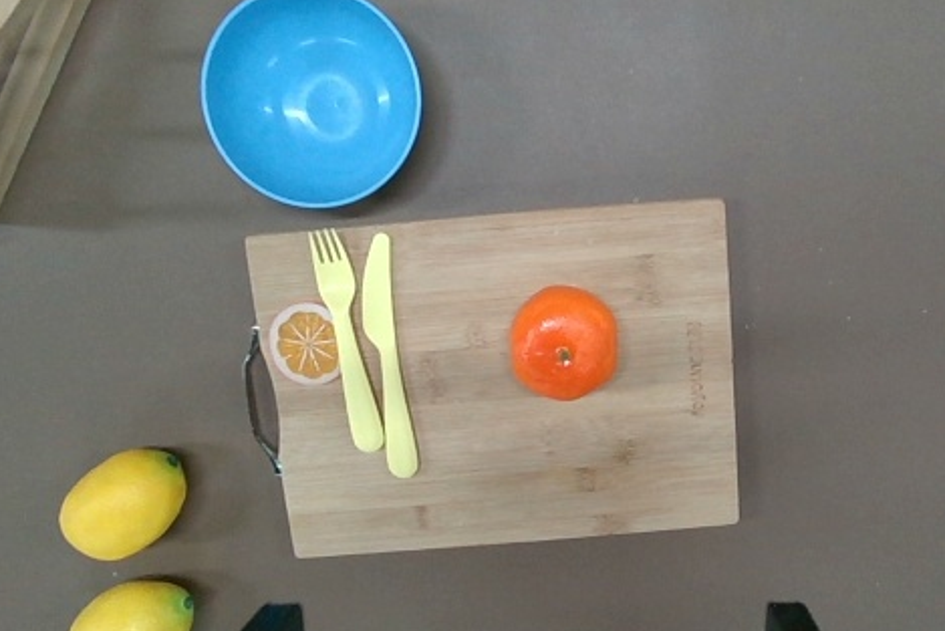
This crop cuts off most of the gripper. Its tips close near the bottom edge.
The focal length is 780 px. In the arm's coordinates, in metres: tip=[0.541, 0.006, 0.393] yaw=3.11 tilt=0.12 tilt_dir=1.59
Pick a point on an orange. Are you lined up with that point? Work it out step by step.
Orange: at (565, 341)
Going straight down, the gripper lands at: (567, 315)
Offset right in the image ~ -0.001 m
Offset up in the image ~ -0.016 m
Image right, in the arm's axes = (cos(yaw), sin(yaw)) = (cos(3.11), sin(3.11)) = (-1.000, 0.032)
Image up, in the arm's axes = (-sin(yaw), cos(yaw)) = (-0.032, -1.000)
Move = offset right * image right + offset up * image up = -0.001 * (-1.000, 0.032) + (-0.016) * (-0.032, -1.000) = (0.002, 0.016) m
Goal = tip + move = (0.541, 0.006) + (0.002, 0.016) = (0.543, 0.022) m
Length of the move = sqrt(0.002**2 + 0.016**2) = 0.016 m
Lined up (within 0.02 m)? 0.016 < 0.02, so yes
